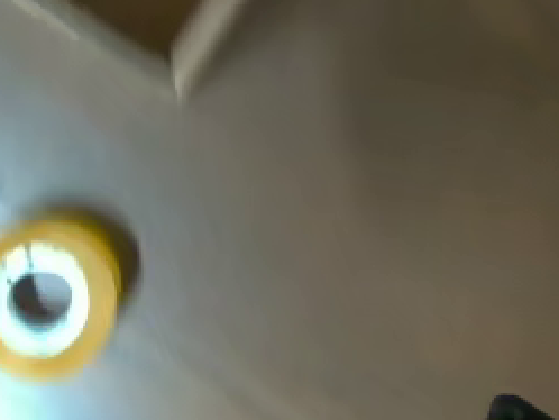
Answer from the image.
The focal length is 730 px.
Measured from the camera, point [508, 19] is 27.3cm away.
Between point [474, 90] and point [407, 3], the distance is 4.1cm.
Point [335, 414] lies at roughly 28.5cm from the camera.
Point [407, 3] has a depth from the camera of 26.8cm.
